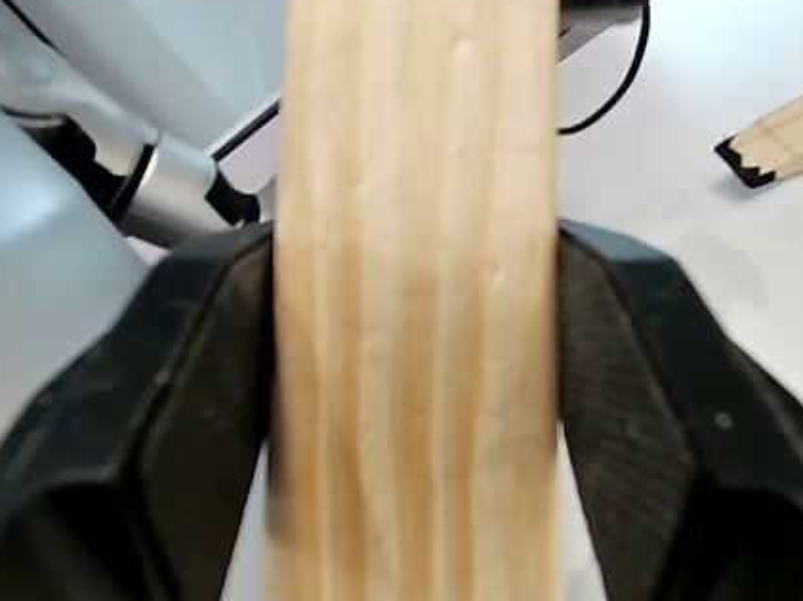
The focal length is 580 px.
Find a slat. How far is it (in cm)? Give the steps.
Location: (414, 435)
Edge pixels: (281, 188), (554, 188)
Size in pixels = 554 - 281 = 273 px
Actual size ≈ 3.8 cm
Distance = focal length × actual size / size in pixels = 580 × 3.8 / 273 = 8.1 cm
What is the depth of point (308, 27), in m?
0.08
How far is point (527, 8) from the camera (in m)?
0.08
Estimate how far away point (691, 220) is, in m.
0.34
